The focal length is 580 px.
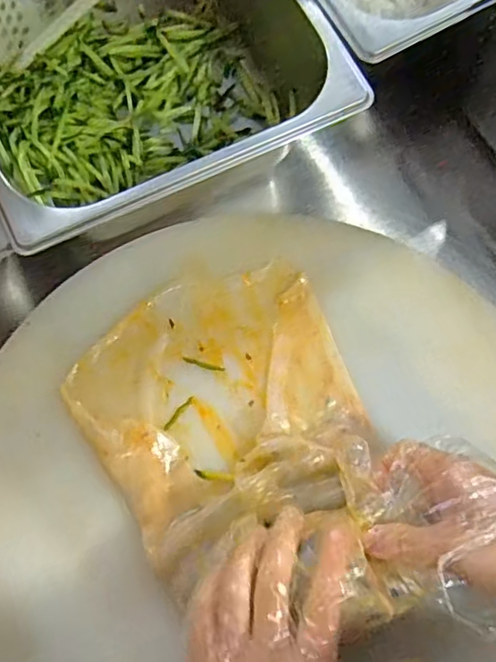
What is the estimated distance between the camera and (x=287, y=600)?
32.7 centimetres

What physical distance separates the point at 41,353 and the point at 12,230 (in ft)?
0.370

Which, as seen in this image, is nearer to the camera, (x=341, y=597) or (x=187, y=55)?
(x=341, y=597)

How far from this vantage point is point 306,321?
44.7cm

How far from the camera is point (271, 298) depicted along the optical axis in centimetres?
44.9

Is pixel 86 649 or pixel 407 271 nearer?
pixel 86 649

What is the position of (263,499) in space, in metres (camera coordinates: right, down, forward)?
(0.009, 0.114, 0.398)

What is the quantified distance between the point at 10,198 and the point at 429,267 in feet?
1.016

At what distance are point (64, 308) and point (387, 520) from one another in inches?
10.87

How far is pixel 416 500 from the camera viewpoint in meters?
0.372

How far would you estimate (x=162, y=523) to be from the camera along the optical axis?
402 millimetres

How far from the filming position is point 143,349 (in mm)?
433

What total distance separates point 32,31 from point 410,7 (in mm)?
317

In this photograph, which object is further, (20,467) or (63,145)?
(63,145)

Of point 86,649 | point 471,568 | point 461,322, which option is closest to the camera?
point 471,568

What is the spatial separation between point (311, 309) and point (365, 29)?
203 millimetres

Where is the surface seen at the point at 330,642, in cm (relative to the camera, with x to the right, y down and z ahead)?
(4.3, 16.5, 31.8)

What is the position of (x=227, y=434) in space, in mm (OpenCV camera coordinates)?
(-16, 75, 427)

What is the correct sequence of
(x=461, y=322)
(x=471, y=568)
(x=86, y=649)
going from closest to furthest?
1. (x=471, y=568)
2. (x=86, y=649)
3. (x=461, y=322)

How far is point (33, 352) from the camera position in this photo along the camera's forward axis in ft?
1.424

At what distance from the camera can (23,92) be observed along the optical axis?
0.470m

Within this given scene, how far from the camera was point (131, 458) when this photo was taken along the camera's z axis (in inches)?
16.19

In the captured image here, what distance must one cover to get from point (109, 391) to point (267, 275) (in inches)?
5.89
